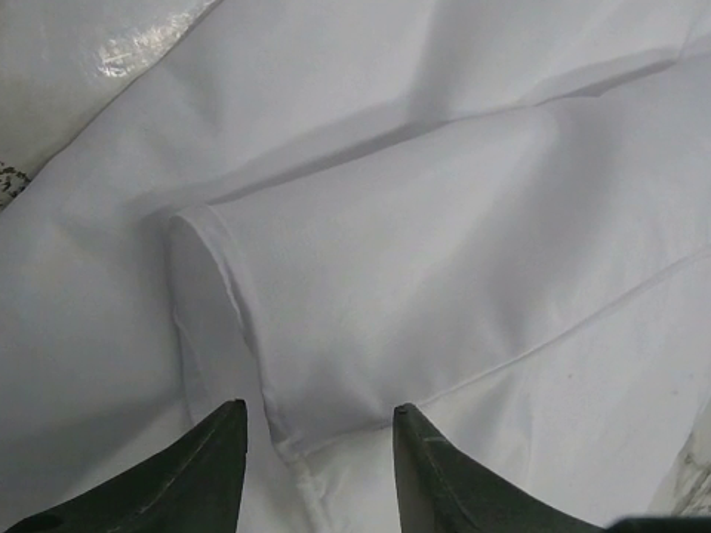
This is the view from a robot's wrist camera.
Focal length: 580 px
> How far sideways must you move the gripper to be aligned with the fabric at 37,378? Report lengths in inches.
left by 2.7
